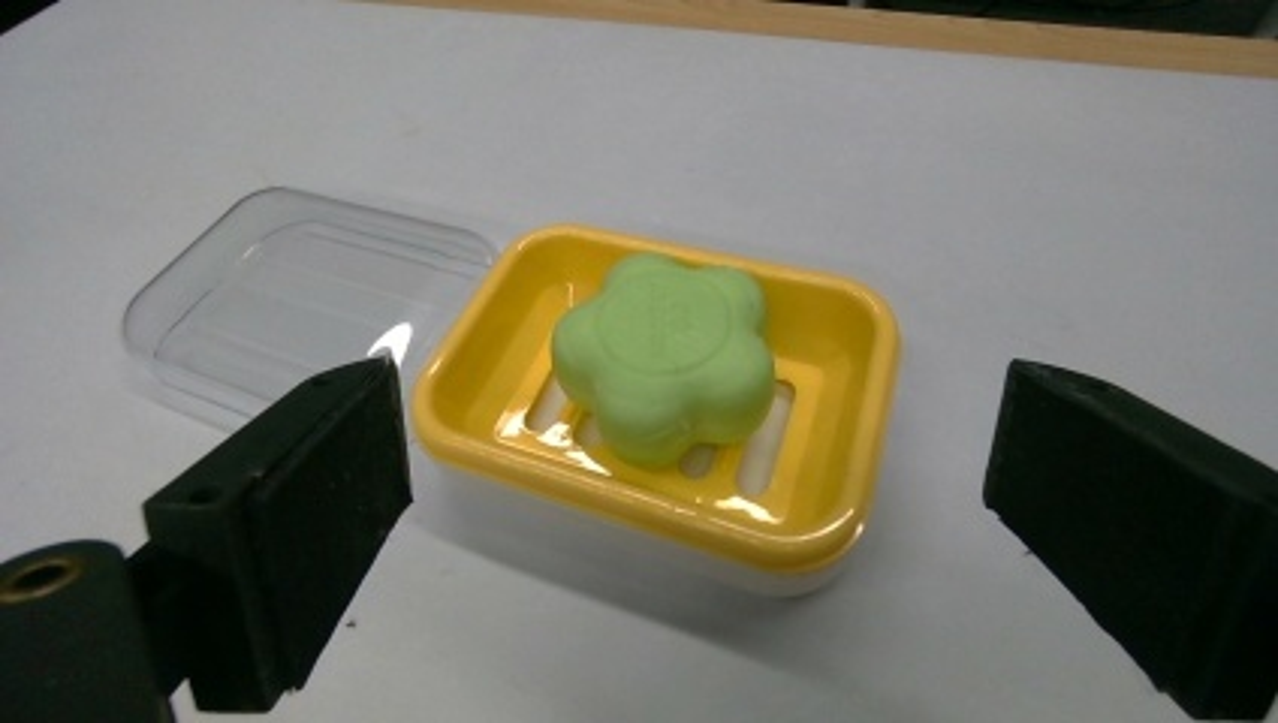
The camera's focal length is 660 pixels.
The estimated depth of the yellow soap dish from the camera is 17.1 centimeters.
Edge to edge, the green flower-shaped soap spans 6.4 centimeters.
